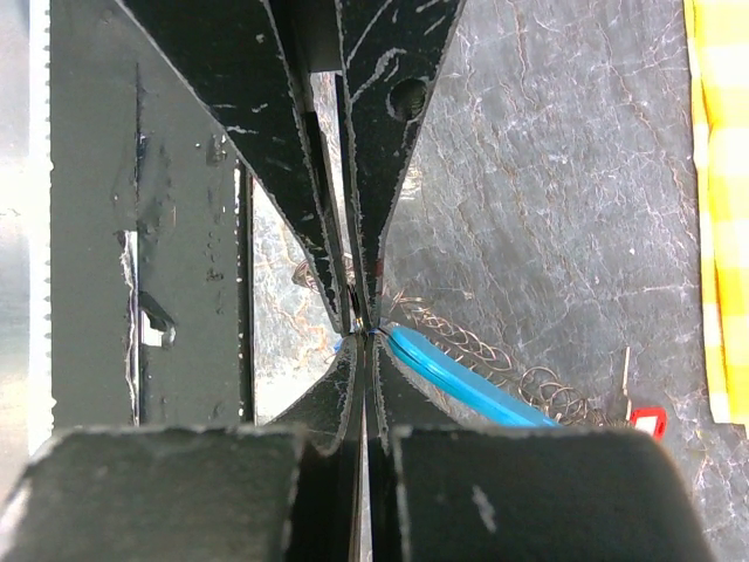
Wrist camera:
The separation between the fingertips and the red tag near (648, 420) measures 194 millimetres.
